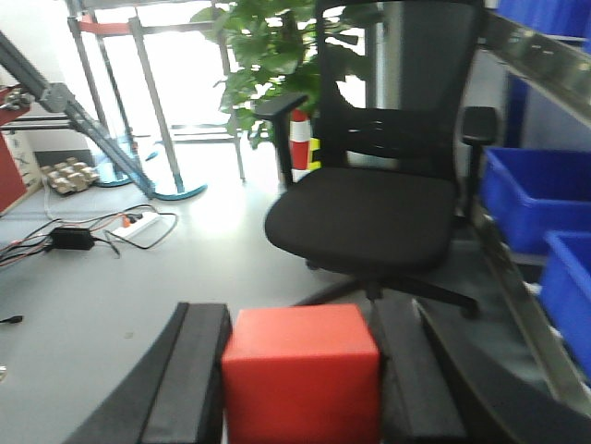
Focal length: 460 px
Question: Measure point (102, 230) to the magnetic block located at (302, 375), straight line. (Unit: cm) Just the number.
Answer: 222.5

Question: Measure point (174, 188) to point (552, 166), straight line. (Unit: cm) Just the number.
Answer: 172.0

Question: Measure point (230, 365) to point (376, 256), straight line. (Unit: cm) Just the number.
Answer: 98.8

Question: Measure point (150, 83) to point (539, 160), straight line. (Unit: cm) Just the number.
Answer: 163.1

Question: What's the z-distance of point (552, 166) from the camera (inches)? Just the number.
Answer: 53.2

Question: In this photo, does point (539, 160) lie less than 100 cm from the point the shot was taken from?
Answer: no

